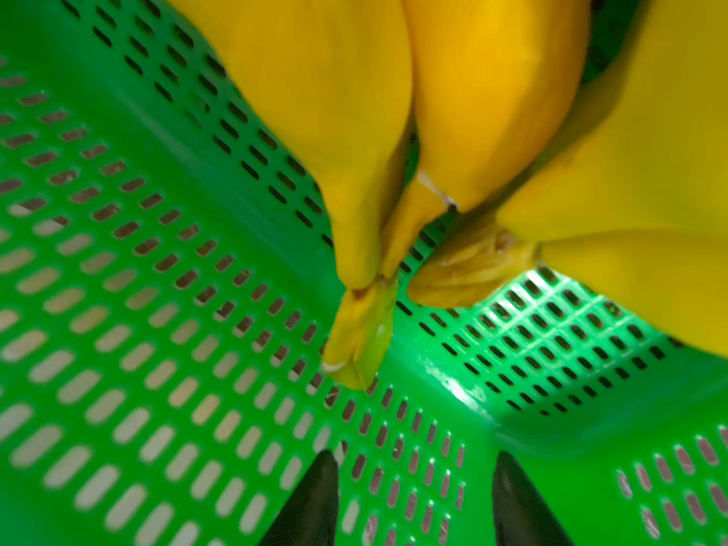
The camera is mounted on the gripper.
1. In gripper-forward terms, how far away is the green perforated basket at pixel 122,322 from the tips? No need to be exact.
2 cm
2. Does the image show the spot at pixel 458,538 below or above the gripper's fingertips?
below
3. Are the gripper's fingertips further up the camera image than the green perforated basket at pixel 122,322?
no
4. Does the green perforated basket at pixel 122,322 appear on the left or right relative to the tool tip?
left
